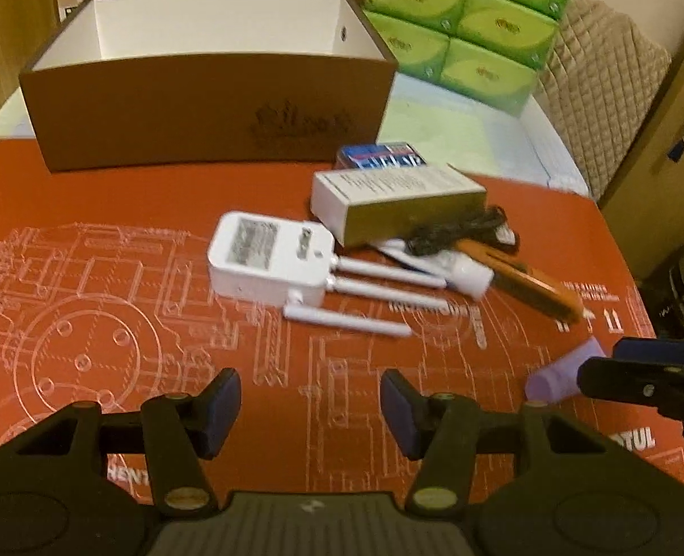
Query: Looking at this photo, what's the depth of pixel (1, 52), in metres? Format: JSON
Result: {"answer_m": 0.357}
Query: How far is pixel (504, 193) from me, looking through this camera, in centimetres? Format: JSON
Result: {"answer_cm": 44.5}
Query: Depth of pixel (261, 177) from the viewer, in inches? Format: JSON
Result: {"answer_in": 15.3}
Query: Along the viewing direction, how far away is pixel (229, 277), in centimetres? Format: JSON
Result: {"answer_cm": 28.7}
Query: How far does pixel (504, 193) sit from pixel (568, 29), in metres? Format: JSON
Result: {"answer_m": 0.511}
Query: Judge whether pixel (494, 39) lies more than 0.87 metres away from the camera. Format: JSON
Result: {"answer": false}
